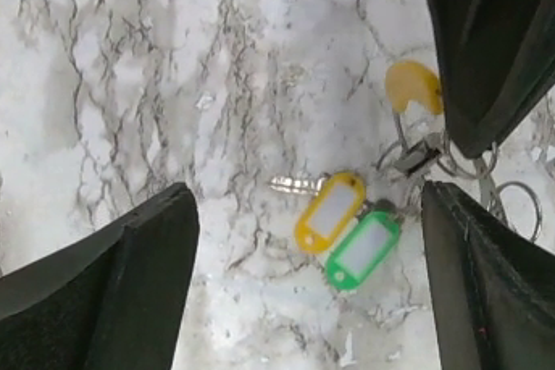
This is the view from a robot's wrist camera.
Input: If you kept only the pixel columns with index below width / 2, would the green tag @ (x=371, y=238) still be visible?
Output: no
Input: To put the green tag @ (x=371, y=238) at the image centre by turning the camera, should the camera turn right or left?
Output: right
